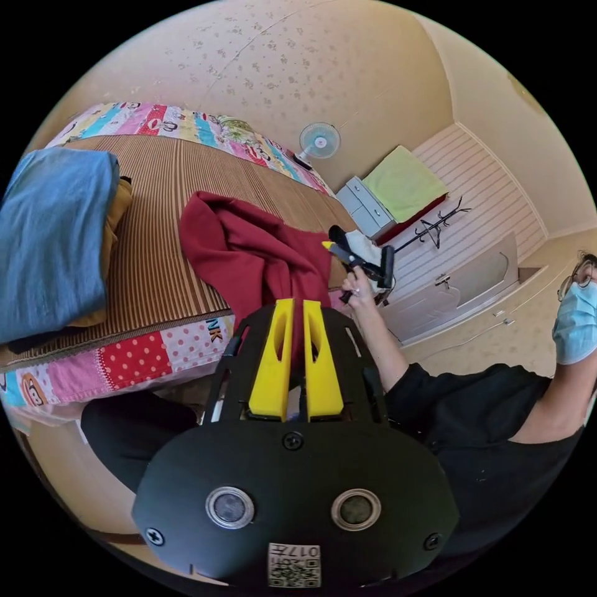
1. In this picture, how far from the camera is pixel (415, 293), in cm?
That's 210.3 cm.
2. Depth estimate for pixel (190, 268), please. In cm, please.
That's 31.4 cm.
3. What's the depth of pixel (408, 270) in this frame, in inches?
Roughly 90.6 in from the viewpoint.
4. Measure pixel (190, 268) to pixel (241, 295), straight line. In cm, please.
roughly 12.6 cm
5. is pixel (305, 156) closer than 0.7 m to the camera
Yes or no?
No
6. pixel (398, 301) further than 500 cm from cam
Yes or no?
No
